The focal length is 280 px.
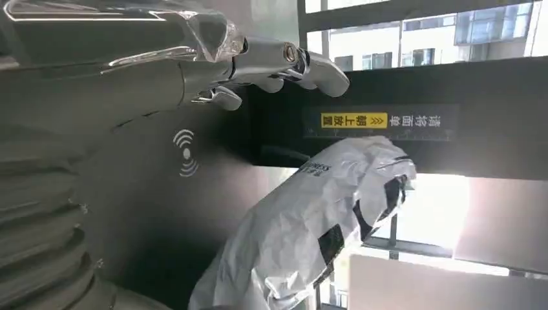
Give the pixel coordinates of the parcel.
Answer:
[311,220]

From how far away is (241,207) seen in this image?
458 mm

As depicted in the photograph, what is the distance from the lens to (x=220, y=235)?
1.328ft

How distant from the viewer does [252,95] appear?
1.472 feet
